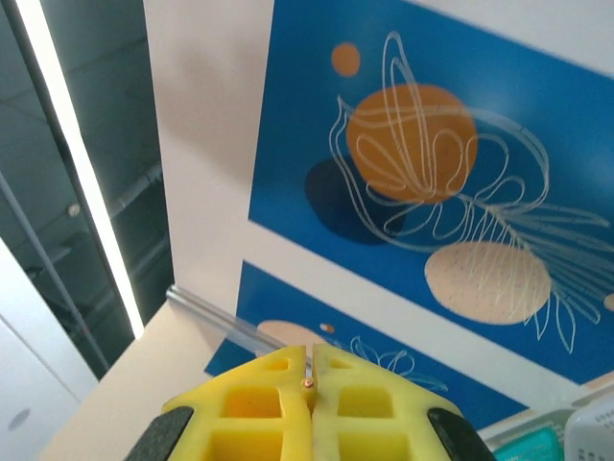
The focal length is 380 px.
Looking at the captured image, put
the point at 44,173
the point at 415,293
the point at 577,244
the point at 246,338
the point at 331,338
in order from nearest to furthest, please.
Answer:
the point at 577,244, the point at 415,293, the point at 331,338, the point at 246,338, the point at 44,173

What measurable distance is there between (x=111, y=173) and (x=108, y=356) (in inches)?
71.19

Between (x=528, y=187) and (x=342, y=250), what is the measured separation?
0.292m

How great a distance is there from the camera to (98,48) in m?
2.775

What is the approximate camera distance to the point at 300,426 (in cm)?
5.9

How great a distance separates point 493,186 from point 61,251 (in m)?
2.619

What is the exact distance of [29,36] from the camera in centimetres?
139.4

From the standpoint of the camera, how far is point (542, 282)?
502 mm

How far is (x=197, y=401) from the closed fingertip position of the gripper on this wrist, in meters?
0.035

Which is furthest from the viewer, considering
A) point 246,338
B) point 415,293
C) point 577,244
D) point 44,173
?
point 44,173

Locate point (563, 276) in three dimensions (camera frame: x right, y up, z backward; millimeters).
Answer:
(334, -59, -482)

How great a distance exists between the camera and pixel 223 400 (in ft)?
0.219

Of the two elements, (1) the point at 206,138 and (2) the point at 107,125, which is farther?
(2) the point at 107,125

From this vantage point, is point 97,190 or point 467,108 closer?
point 467,108

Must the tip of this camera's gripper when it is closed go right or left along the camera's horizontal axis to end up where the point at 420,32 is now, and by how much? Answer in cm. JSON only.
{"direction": "right", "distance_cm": 11.3}

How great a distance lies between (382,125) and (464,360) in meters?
0.475

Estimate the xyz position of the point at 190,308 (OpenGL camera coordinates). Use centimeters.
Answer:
(-29.6, -20.2, -97.1)

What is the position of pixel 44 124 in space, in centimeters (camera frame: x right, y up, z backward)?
(-180.5, 73.5, -258.6)

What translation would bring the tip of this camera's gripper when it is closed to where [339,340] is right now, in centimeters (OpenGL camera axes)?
(7.3, -20.7, -73.3)

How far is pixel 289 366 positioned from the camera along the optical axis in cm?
8.1

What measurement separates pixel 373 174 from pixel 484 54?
0.192 meters

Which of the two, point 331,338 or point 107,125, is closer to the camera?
point 331,338

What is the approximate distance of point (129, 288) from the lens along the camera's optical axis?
2.861 m

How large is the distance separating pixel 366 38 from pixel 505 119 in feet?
0.549

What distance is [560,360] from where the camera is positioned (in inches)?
22.93

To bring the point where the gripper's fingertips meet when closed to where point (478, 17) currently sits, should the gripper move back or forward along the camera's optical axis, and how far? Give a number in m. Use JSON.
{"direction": "forward", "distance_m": 0.249}

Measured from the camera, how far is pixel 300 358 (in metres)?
0.084
